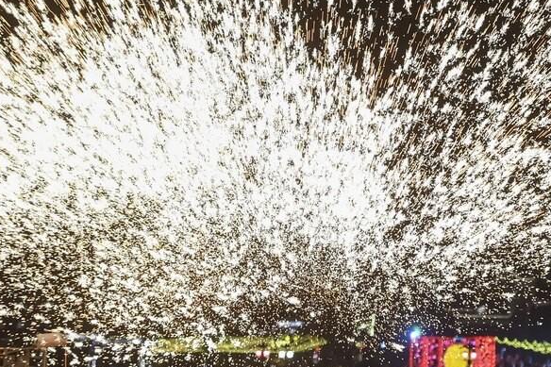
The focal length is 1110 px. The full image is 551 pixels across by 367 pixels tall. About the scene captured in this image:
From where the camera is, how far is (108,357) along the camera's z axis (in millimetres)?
50975

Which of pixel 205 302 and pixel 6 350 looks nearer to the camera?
pixel 6 350

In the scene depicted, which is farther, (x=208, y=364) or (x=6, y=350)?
(x=208, y=364)

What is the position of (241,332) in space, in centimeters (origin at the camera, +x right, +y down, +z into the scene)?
(-182, 787, 5854)

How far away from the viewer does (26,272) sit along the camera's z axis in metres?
42.6

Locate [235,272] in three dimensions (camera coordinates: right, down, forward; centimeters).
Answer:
(-152, 337, 4213)

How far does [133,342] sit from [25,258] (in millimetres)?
13360

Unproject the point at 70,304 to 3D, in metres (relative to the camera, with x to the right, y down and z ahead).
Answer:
(-7.48, 4.41, 40.44)

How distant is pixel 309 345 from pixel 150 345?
10.2 m

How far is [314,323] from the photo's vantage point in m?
59.7

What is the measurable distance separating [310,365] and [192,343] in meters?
5.98

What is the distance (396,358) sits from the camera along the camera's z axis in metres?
64.4

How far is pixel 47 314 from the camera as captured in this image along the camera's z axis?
42.9 m

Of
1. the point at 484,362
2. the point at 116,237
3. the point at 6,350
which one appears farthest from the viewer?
the point at 484,362

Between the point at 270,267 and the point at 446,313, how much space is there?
33.0m

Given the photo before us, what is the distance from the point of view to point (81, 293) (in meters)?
40.1

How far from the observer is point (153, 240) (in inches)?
1292

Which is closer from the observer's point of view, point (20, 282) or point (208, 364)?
point (20, 282)

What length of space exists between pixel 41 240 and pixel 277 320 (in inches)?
947

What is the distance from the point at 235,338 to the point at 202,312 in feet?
25.5

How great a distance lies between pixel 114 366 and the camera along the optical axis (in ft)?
160

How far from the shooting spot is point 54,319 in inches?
1631

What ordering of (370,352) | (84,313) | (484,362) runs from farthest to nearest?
(370,352) > (484,362) > (84,313)
